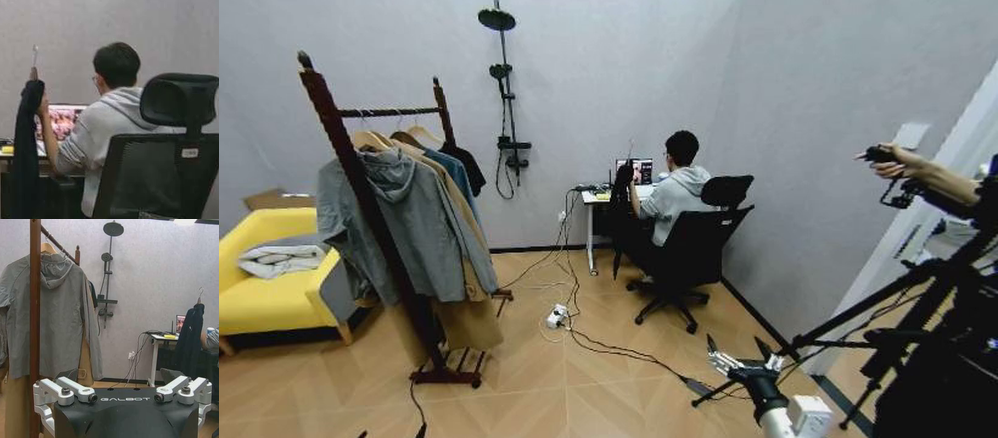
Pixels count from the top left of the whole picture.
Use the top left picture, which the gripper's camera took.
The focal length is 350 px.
Straight-line distance, the point at (76, 199) to the black garment at (25, 152)? Measure in m. A rough figure will do. Digits only.
0.3
Out of the point at (130, 148) and the point at (33, 19), which is closer in?
point at (130, 148)
Give the depth of the point at (183, 24) relative to the camera. Measure in m. A rough figure will do. Digits only.
2.4
I want to know how far the point at (183, 24) is from the point at (33, 19). Measure in m. A rough figure will do. Digits only.
0.9
Camera distance of the point at (178, 208)? Measure in m. A rough figure will do. Digits only.
1.3
How far from the camera would you say the black garment at (25, 152) is? Measure in m. A rough figure will do. Digits only.
1.2
What's the camera's distance to the point at (76, 199)? Measure in m. A rough figure will do. Digits only.
1.4
What depth does the camera see the point at (163, 185) at? Measure in m. A rough figure will do. Digits only.
1.2
